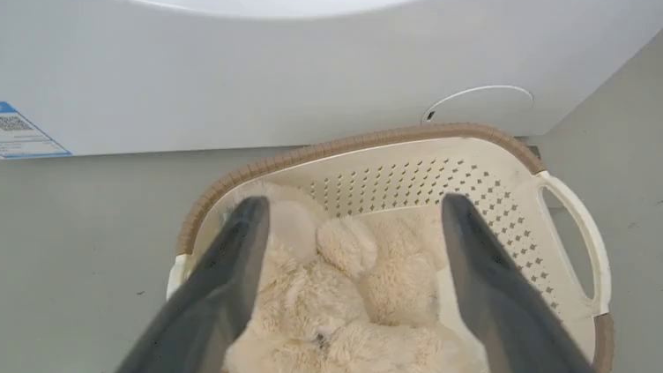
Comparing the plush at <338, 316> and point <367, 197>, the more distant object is point <367, 197>.
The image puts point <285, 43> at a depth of 31 cm.
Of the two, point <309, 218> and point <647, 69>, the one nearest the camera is point <309, 218>.
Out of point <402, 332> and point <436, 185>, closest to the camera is point <402, 332>.
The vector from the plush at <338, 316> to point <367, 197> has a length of 16 cm.
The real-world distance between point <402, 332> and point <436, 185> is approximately 18 cm.
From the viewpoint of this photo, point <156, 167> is 50 cm away.
